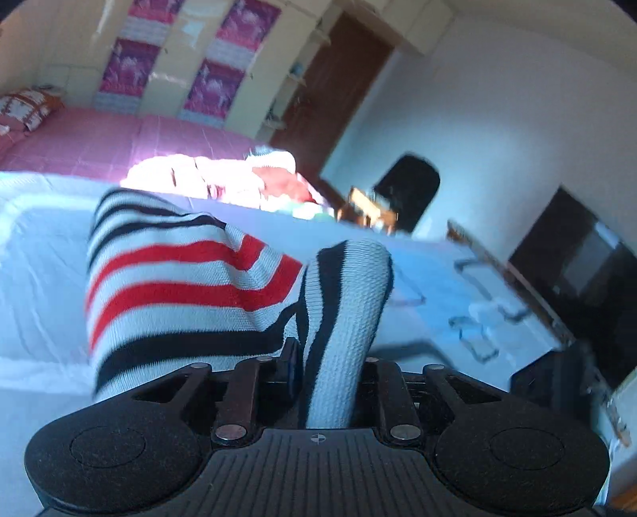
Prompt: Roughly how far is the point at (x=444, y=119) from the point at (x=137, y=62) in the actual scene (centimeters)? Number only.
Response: 282.5

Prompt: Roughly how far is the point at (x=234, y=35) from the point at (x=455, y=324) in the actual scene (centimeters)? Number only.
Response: 252.7

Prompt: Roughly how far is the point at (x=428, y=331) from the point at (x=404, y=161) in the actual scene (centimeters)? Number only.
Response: 267.1

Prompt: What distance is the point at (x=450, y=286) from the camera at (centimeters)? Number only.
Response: 67.3

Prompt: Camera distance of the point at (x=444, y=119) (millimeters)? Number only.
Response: 2514

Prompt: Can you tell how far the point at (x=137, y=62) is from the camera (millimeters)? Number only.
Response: 1497

